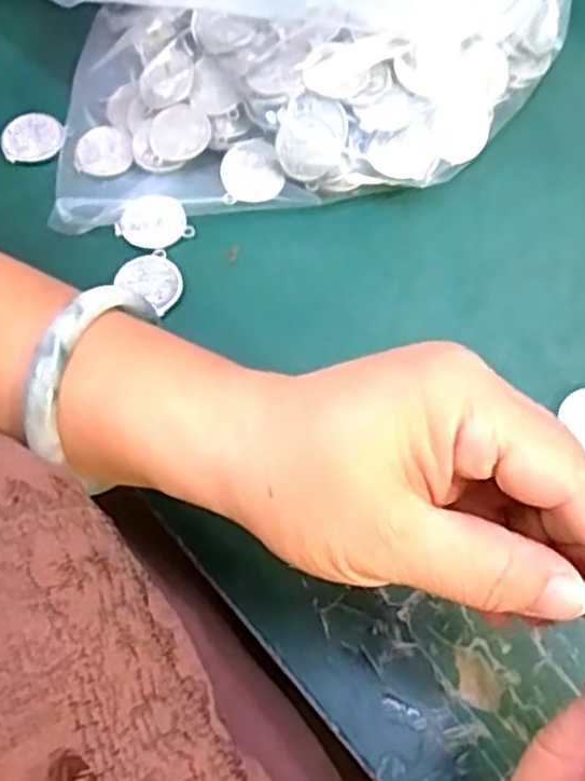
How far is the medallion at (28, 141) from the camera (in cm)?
37.5
